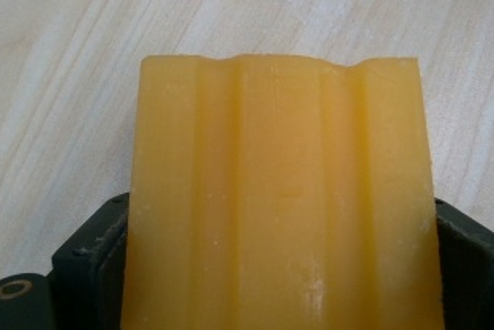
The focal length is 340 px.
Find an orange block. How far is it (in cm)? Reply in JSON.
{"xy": [283, 220], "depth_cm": 7.1}
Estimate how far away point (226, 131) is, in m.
0.075
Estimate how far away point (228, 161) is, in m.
0.074
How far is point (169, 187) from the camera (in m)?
0.073
